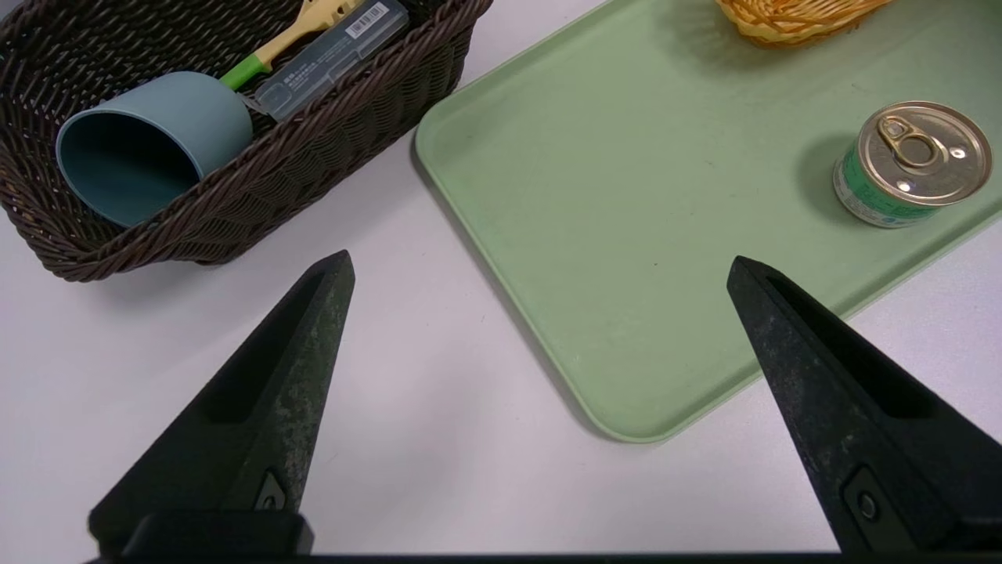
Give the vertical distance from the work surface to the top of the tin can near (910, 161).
Its top is 38 mm up.

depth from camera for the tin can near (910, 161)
About 277 mm from the camera.

